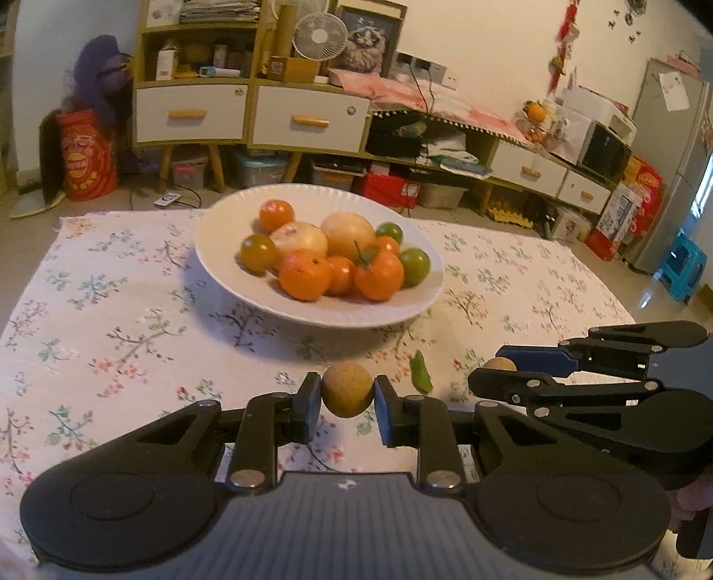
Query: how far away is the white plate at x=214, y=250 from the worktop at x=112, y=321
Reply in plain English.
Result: From the worktop at x=112, y=321 to the white plate at x=214, y=250 it is 3.9 inches.
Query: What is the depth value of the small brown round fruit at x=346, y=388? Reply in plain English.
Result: Relative to the camera, the small brown round fruit at x=346, y=388 sits at a depth of 5.5 inches.
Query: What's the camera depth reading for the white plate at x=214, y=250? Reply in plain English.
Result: Seen from the camera, the white plate at x=214, y=250 lies at a depth of 9.3 inches.
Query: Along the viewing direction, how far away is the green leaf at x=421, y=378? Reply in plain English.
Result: From the lens, the green leaf at x=421, y=378 is about 9.1 inches away.
